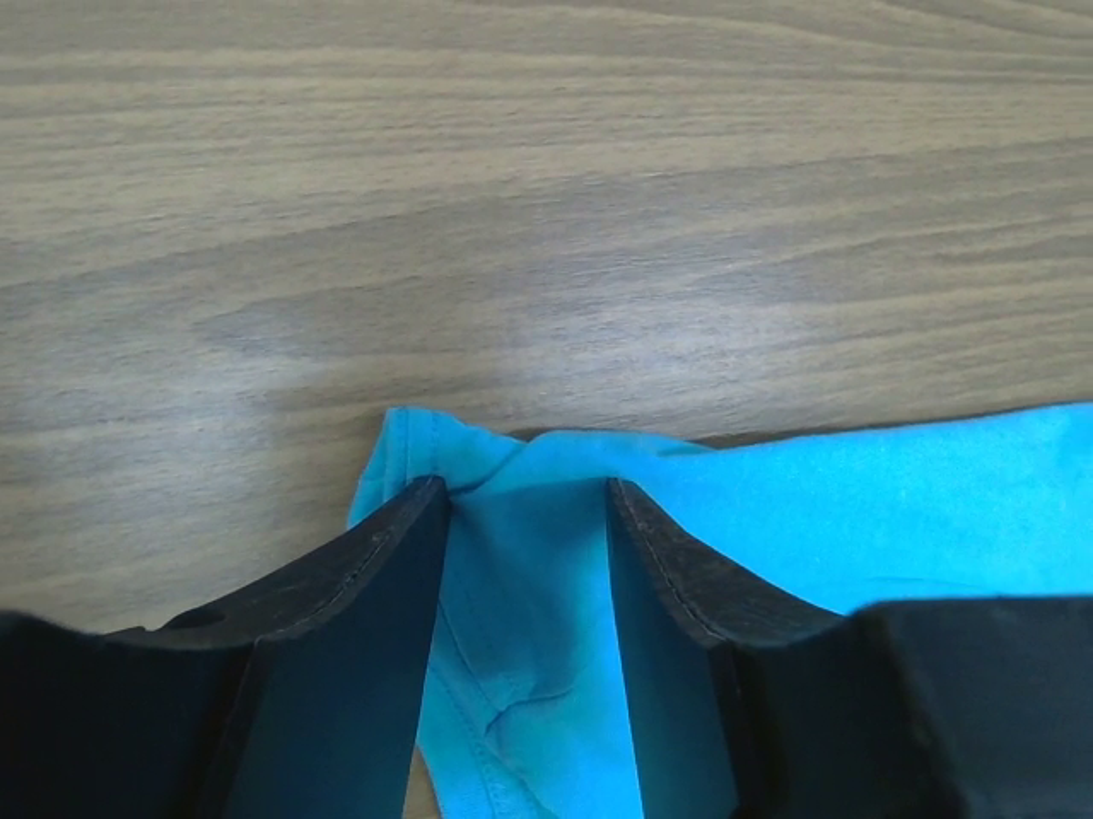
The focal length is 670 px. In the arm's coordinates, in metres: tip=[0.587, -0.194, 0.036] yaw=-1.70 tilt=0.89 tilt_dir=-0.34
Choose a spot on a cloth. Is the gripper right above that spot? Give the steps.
Cloth: at (958, 507)
Spot straight below the gripper: (522, 489)
Gap right in the image ≈ 0.124 m
Gap up in the image ≈ -0.011 m
Image right, in the arm's axes = (cos(yaw), sin(yaw)) = (cos(-1.70), sin(-1.70)) = (-0.129, -0.992)
Image up, in the arm's axes = (-sin(yaw), cos(yaw)) = (0.992, -0.129)
Move = gap right · image right + gap up · image up = 0.124 · (-0.129, -0.992) + (-0.011) · (0.992, -0.129) = (-0.027, -0.122) m
Goal = tip + move = (0.587, -0.194) + (-0.027, -0.122) = (0.560, -0.316) m
Distance to move = √((-0.027)² + (-0.122)²) = 0.125 m
Lined up (within 0.02 m)? 0.125 ≥ 0.02, so no
